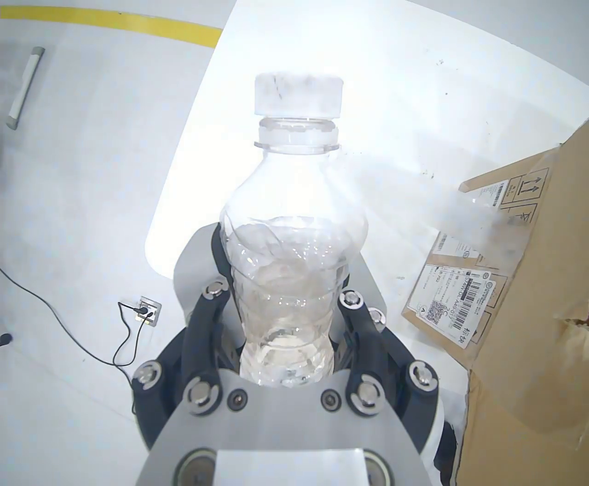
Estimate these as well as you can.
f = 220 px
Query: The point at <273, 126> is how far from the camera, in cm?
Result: 8.1cm.
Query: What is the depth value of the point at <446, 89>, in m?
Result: 0.333m.
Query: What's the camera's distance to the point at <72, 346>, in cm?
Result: 104.1cm.
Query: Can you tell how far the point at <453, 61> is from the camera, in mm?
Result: 329mm.
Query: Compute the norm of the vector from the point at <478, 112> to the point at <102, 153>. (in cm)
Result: 141.2cm.
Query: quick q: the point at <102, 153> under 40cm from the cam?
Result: No.
